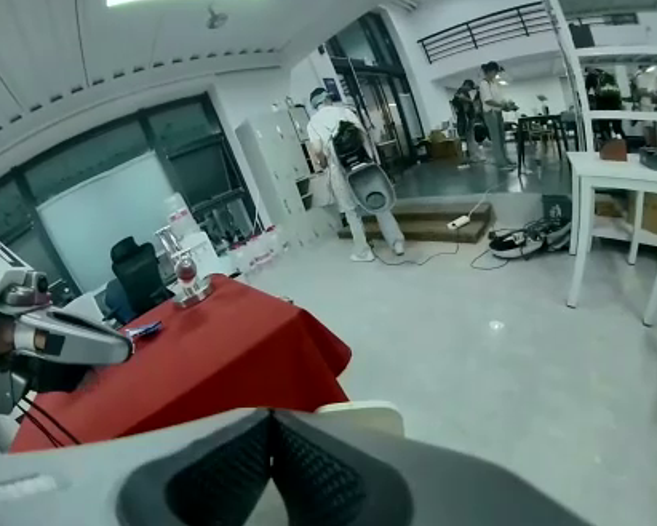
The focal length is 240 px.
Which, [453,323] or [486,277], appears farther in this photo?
[486,277]

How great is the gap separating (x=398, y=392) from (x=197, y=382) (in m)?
1.013

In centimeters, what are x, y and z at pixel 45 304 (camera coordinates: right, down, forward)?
(-27.8, 3.3, 13.7)

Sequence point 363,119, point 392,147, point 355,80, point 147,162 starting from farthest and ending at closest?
point 392,147 > point 355,80 > point 363,119 > point 147,162

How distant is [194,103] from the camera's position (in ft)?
8.960

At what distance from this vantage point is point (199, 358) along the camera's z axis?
0.390 metres

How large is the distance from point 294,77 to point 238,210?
2294 millimetres

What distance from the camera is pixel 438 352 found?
4.037 feet

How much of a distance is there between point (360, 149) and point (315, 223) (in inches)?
55.32

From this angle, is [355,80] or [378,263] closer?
[378,263]

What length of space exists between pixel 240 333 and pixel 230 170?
329.8 cm

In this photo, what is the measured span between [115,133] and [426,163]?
6.039 m

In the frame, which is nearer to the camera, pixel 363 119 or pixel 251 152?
pixel 251 152

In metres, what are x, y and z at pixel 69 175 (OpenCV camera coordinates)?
(-2.895, -1.168, 1.773)

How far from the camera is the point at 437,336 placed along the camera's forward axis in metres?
1.343

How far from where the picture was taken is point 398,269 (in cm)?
216.5

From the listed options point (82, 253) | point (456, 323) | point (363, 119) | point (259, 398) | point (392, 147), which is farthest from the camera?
point (392, 147)

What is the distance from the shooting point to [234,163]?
10.227 ft

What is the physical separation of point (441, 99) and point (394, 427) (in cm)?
837.3

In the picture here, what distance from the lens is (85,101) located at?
59.97 inches

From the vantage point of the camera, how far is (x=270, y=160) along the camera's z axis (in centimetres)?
275.6

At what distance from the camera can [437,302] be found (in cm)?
161.3

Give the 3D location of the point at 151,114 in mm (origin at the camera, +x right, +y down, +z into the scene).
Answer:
(-2141, -2021, 2371)
